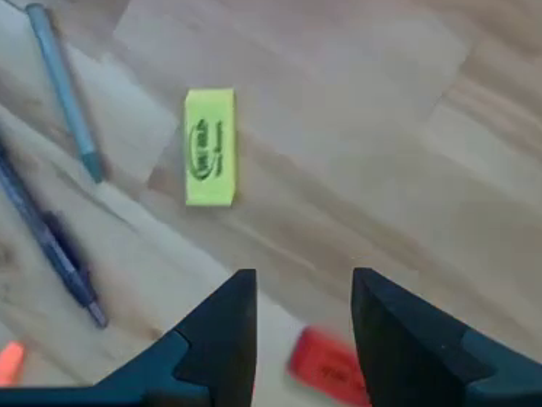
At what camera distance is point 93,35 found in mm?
217

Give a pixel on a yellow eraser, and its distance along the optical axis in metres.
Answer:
(209,147), 0.200 metres

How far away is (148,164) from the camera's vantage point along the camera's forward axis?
0.213 meters

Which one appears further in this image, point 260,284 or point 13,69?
point 13,69

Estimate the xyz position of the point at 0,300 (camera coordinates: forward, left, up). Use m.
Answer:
(0.237, 0.138, -0.049)

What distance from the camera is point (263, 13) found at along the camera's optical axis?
0.647ft

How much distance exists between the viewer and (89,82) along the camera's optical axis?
219 millimetres

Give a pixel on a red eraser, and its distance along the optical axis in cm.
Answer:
[332,371], 19.4 cm

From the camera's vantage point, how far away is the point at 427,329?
0.249ft

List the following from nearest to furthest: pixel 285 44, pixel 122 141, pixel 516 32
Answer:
pixel 516 32 < pixel 285 44 < pixel 122 141

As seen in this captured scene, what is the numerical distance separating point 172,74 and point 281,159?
62 millimetres

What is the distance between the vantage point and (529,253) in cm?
17.6

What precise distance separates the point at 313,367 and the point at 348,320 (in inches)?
0.96

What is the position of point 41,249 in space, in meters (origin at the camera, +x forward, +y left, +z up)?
(0.230, 0.113, -0.023)

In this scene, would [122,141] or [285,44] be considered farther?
[122,141]

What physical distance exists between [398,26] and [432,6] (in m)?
0.014

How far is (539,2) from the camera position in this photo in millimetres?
172

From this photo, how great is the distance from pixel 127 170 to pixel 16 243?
0.239 ft

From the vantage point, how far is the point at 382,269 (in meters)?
0.189
